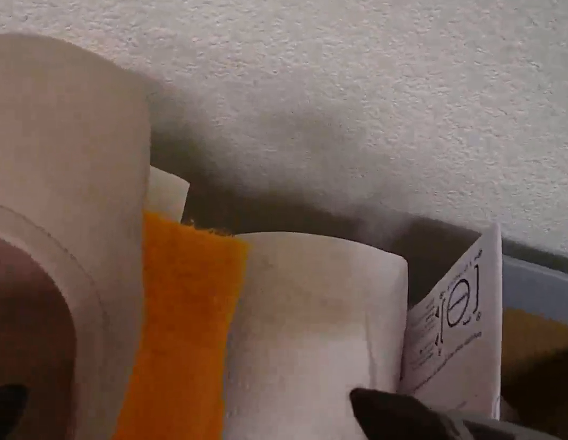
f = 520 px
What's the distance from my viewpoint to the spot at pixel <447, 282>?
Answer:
Somewhere near 212 mm.
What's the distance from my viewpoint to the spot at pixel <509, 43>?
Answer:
Somewhere near 203 mm.
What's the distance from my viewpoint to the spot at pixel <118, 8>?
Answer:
Somewhere near 200 mm.
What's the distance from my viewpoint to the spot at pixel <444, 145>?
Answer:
Somewhere near 253 mm.
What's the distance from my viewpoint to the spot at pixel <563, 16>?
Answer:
Somewhere near 190 mm.
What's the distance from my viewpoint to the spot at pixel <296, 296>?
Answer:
Somewhere near 208 mm.
